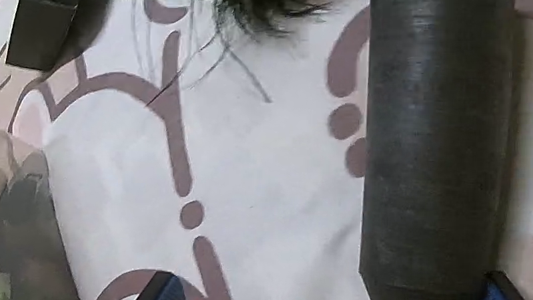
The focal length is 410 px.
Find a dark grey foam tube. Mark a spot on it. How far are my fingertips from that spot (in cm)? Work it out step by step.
Where the fingertips would meet: pixel (322, 274), depth ≈ 13.1 cm
Dark grey foam tube: pixel (440, 63), depth ≈ 9.6 cm
Ahead = object depth − fingertip depth = 9.6 − 13.1 = -3.5 cm
Right of the fingertips ≈ 2.9 cm
Down from the fingertips ≈ -6.0 cm
Distance = √(ahead² + right² + down²) = √((-3.5)² + 2.9² + (-6.0)²) = 7.5 cm
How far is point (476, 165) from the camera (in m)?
0.097
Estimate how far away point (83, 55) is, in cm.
25.4
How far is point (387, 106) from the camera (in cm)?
10.4
